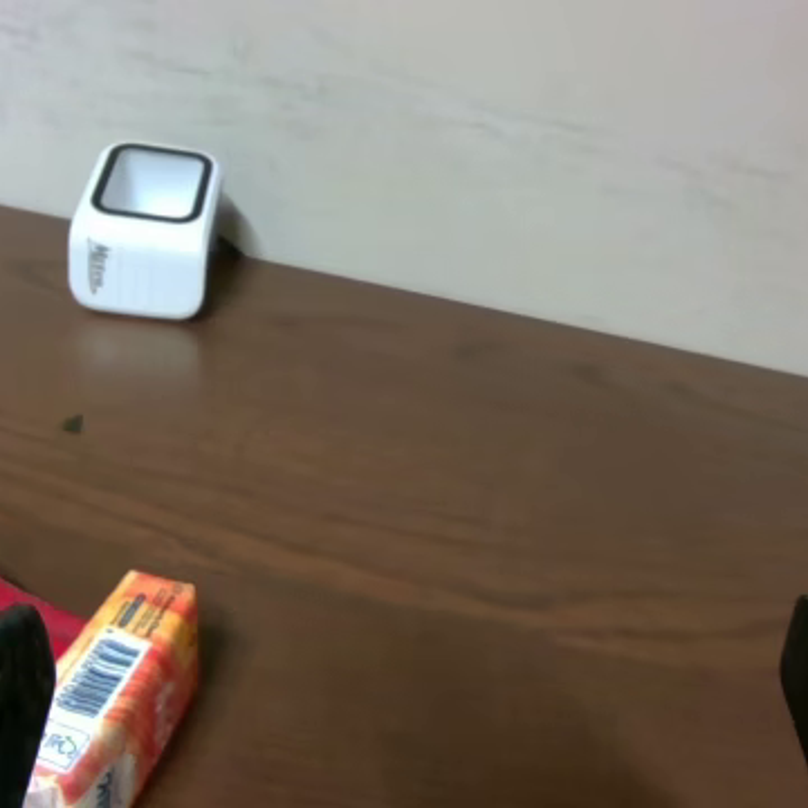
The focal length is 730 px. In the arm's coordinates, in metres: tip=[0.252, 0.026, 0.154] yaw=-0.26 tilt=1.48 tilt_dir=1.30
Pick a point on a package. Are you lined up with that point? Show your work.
Package: pixel (131, 660)
Where the gripper would land if it went straight down: below the picture
Error right in the picture: about -0.066 m
Error up in the picture: about 0.083 m
Picture right, in the arm's axes = (cos(yaw), sin(yaw)) = (cos(-0.26), sin(-0.26)) = (0.966, -0.257)
Picture up, in the arm's axes = (-sin(yaw), cos(yaw)) = (0.257, 0.966)
Move = error right * picture right + error up * picture up = -0.066 * (0.966, -0.257) + 0.083 * (0.257, 0.966) = (-0.042, 0.097) m
Target = tip + move = (0.252, 0.026) + (-0.042, 0.097) = (0.210, 0.123) m
Distance to move = sqrt((-0.042)^2 + 0.097^2) = 0.106 m
Lined up (within 0.02 m)? 0.106 >= 0.02, so no
